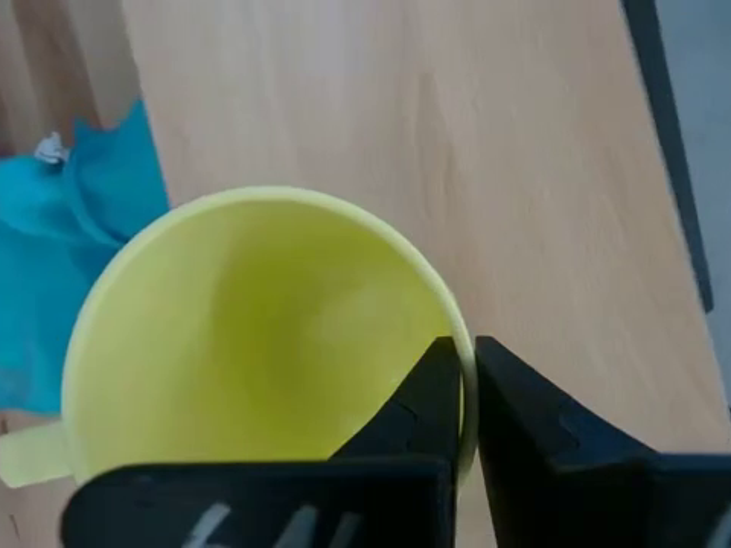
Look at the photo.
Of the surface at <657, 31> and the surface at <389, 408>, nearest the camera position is the surface at <389, 408>.
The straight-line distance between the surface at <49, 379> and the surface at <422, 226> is 0.33m.
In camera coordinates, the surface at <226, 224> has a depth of 0.11m.
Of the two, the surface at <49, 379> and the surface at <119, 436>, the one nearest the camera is the surface at <119, 436>.
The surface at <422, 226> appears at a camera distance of 0.20m.
